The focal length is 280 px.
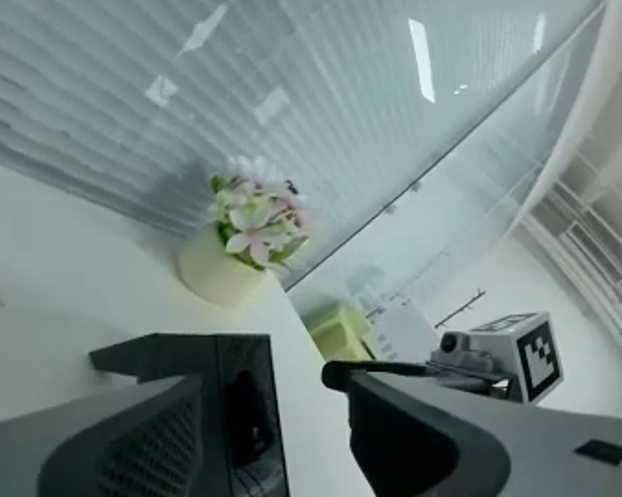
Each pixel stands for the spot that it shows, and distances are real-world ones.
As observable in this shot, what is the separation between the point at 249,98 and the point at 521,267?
3.191 meters

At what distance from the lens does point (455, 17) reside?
15.30 inches

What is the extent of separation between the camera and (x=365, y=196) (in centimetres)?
66.9

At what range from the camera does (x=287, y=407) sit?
0.375m

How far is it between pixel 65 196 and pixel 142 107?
0.140m

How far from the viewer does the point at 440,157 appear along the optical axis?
719 mm

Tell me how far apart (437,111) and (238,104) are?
463mm

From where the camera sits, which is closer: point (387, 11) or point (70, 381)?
point (70, 381)

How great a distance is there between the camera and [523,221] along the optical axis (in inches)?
105.75

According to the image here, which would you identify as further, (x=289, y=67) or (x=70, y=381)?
(x=289, y=67)

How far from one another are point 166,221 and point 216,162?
130 mm

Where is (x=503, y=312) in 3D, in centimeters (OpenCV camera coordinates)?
(192.2, 63.4, 251.5)

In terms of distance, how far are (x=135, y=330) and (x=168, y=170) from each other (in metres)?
0.227

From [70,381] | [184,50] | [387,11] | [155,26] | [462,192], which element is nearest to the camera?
[70,381]

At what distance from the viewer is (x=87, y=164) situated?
26.8cm

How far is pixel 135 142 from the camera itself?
29.0 centimetres

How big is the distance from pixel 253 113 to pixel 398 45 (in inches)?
10.58

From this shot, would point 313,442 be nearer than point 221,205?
No

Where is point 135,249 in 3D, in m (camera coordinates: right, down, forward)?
(-0.227, 0.003, 0.317)

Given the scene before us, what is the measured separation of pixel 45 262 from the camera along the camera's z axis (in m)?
0.184

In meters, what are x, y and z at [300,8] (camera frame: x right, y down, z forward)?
(-0.004, -0.293, 0.274)

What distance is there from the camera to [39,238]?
0.189 meters

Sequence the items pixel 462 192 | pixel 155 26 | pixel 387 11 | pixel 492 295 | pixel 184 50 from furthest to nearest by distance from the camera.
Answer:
pixel 492 295 > pixel 462 192 > pixel 387 11 > pixel 184 50 > pixel 155 26
